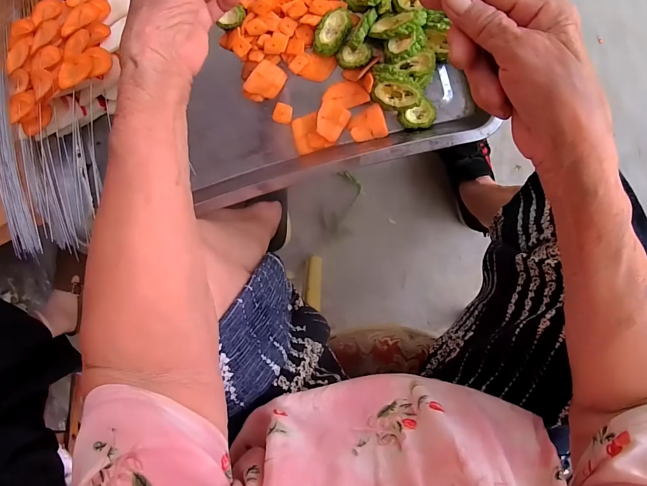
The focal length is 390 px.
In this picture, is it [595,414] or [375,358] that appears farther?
[375,358]

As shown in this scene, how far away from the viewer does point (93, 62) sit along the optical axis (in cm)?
29.0

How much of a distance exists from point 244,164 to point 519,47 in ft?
0.985

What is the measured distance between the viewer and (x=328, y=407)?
30.2 cm

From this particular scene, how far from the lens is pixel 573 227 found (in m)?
0.187

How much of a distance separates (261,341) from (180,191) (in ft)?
0.509

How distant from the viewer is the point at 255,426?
11.16 inches

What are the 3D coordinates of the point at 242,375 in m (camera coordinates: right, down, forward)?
(-0.067, 0.107, 0.302)

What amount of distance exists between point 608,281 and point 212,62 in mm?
390

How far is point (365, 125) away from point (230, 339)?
227 mm

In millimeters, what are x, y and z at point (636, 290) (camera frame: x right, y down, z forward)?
(181, 24, 173)

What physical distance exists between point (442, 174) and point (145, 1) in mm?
556

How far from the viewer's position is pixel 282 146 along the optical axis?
37.8 centimetres

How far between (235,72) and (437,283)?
1.744ft

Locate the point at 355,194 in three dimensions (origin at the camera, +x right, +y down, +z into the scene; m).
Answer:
(0.056, -0.085, 0.690)

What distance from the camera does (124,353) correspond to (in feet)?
0.657

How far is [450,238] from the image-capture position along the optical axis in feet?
2.269

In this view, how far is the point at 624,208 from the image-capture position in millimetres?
159

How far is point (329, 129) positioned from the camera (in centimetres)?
36.5
